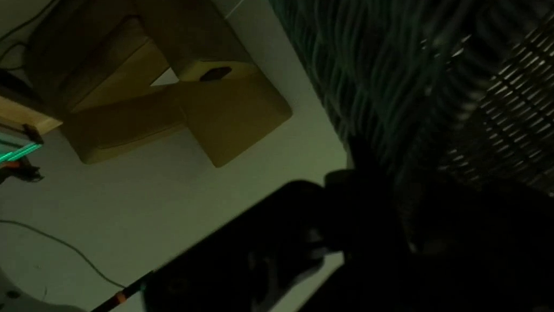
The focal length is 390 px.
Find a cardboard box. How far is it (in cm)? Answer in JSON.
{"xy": [170, 59], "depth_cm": 158.6}
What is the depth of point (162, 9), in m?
1.662
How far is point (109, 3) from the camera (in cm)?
160.4
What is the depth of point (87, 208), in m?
2.026
